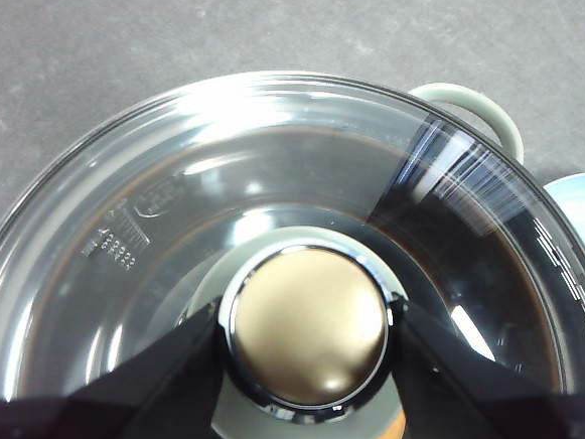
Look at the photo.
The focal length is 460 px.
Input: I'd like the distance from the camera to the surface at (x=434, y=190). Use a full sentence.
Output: Looking through the camera, the surface at (x=434, y=190) is about 21.3 centimeters away.
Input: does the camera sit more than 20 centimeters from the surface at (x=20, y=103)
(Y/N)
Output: Y.
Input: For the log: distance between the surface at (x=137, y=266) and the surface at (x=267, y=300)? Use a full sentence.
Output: The vector from the surface at (x=137, y=266) to the surface at (x=267, y=300) has a length of 10.9 centimeters.
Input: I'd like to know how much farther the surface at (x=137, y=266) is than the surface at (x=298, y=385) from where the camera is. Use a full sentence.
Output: The depth of the surface at (x=137, y=266) exceeds that of the surface at (x=298, y=385) by 9.6 centimeters.
